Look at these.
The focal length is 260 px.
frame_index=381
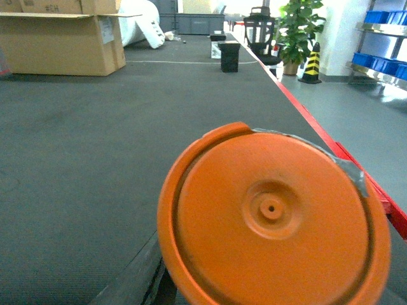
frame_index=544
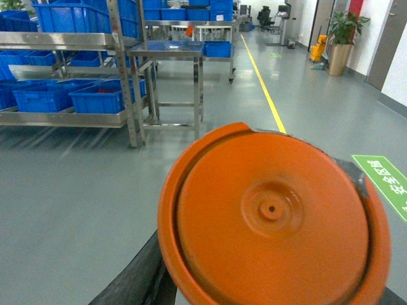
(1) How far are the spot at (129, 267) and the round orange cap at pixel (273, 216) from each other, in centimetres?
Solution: Approximately 4.4 cm.
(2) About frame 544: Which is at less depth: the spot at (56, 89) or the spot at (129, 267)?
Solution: The spot at (129, 267).
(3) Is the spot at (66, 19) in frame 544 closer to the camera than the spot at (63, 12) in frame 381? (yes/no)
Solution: No.
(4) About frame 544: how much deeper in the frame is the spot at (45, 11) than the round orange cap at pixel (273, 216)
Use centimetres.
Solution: Approximately 149.1 cm.
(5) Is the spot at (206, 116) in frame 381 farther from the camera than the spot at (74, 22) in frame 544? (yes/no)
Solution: No.
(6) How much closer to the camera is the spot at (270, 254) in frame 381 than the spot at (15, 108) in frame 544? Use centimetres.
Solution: 196.3 cm.
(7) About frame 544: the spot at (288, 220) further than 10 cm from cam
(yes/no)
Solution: No.
